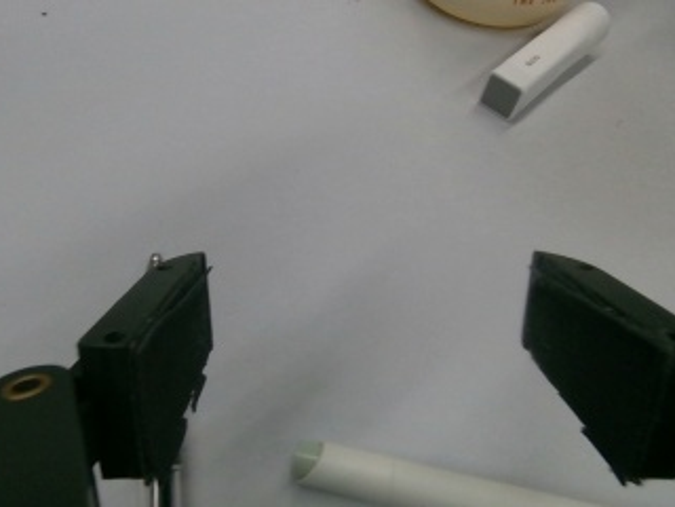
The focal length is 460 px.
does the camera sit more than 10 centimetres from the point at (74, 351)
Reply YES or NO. YES
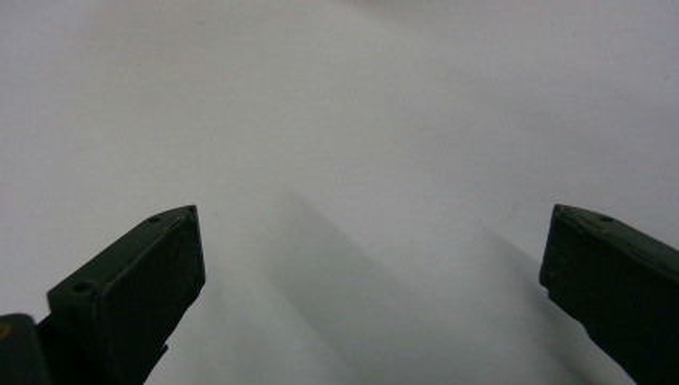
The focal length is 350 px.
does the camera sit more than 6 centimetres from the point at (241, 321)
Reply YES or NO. YES
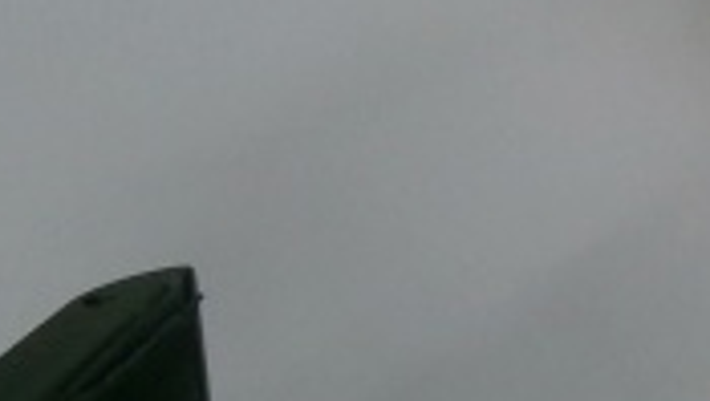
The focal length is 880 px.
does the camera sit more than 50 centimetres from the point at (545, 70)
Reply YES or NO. NO
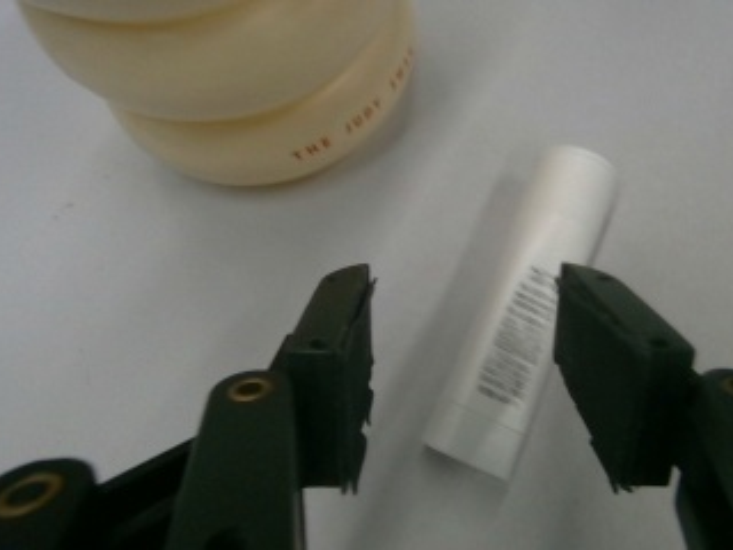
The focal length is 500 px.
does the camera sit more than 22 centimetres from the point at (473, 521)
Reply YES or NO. NO
